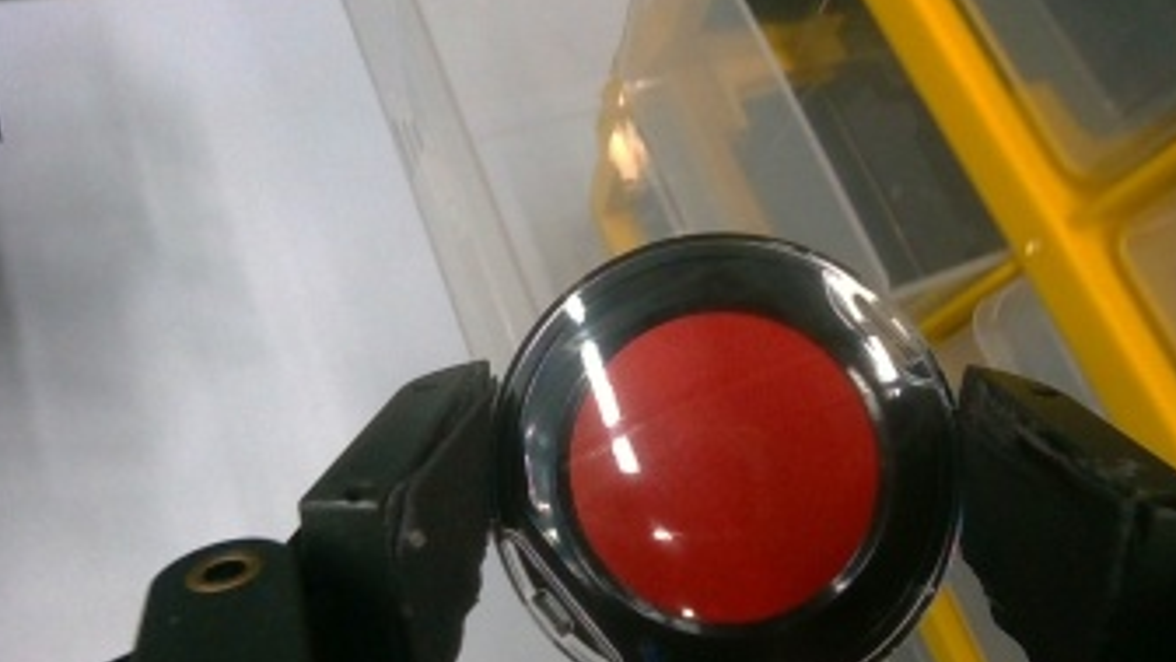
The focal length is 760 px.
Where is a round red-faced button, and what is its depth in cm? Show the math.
Position in the image: (722, 464)
Endpoints: (568, 467), (876, 467)
Apparent size = 876 − 568 = 308 px
Actual size ≈ 3.4 cm
Depth = focal length × actual size ÷ apparent size = 760 × 3.4 ÷ 308 = 8.4 cm
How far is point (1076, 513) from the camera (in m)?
0.070
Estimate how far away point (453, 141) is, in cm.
13.6
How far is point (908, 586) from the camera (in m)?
0.080
